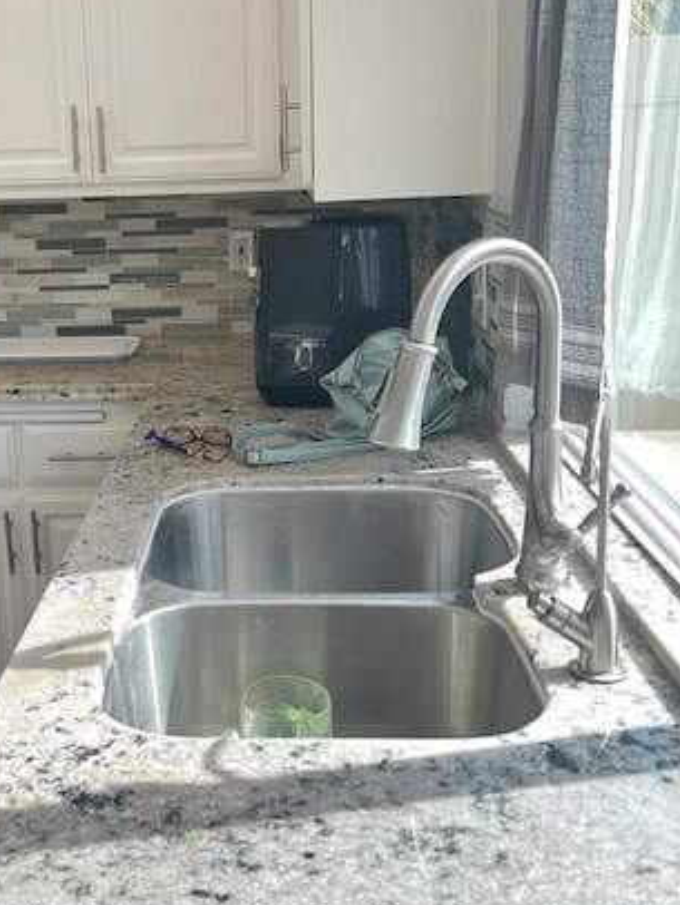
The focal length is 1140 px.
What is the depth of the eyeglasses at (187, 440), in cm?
196.7
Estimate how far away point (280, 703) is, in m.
1.34
